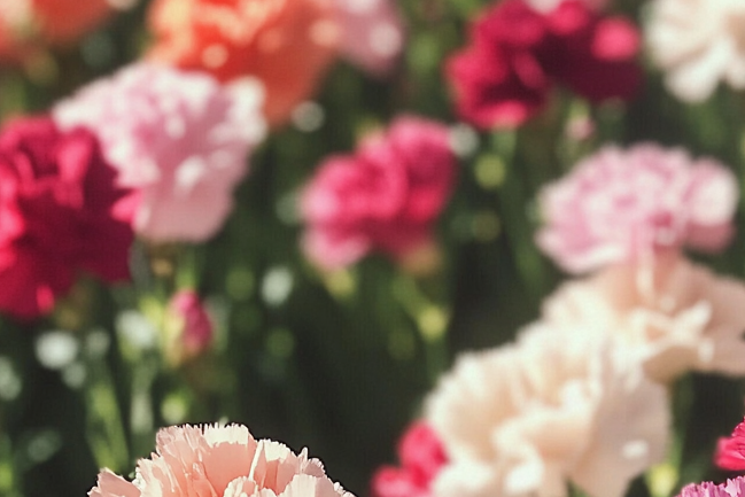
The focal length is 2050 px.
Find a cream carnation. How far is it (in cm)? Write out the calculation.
Location: (544, 424)
Opposite edges: (445, 448), (665, 396)
Span in pixels = √((665 − 445)² + (448 − 396)²) = 226 px
Real span ≈ 6.8 cm
Depth = focal length × real span / span in pixels = 2050 × 6.8 / 226 = 61.7 cm
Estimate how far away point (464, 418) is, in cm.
63.6
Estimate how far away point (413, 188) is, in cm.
80.3
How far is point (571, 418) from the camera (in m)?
0.596
